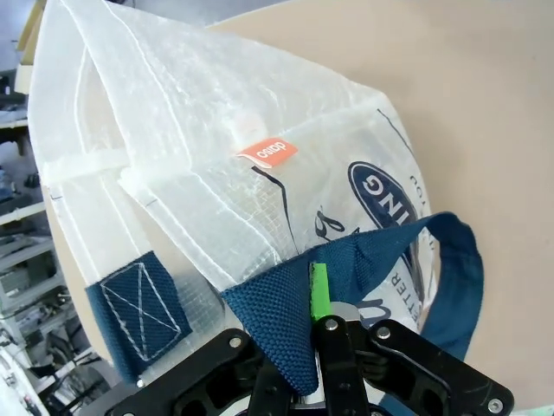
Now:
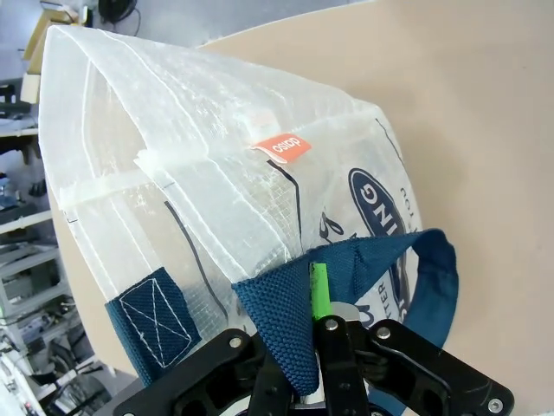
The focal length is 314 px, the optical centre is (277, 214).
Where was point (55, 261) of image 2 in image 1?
[51, 252]
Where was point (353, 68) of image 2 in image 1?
[355, 53]
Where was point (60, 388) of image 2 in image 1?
[59, 380]
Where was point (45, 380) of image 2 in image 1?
[44, 372]
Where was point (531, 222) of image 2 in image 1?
[537, 214]
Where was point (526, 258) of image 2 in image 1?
[531, 251]
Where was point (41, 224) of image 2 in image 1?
[37, 215]
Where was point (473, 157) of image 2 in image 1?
[480, 147]
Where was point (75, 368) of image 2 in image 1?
[74, 360]
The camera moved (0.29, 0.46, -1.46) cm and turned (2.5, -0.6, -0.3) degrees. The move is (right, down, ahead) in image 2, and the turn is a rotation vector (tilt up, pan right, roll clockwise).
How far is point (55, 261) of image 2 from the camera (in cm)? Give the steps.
Same point in image 1: (51, 252)
Lens distortion: too large to triangulate
Depth ~ 195.8 cm
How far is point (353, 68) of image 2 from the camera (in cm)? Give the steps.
Same point in image 1: (355, 53)
Lens distortion: too large to triangulate
Depth ~ 33.1 cm
